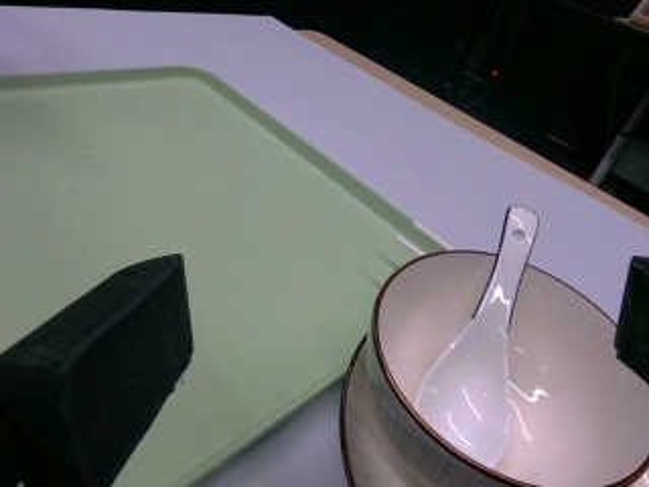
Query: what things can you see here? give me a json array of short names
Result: ["green tray", "white spoon", "bowl with brown rim", "white table", "black gripper fingers"]
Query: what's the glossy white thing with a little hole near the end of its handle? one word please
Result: spoon
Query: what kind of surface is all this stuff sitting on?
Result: a white tabletop
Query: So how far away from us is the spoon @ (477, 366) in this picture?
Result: 0.197 meters
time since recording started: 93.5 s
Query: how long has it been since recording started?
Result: it's been 93.5 seconds since recording started.
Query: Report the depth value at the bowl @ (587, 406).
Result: 0.185 meters
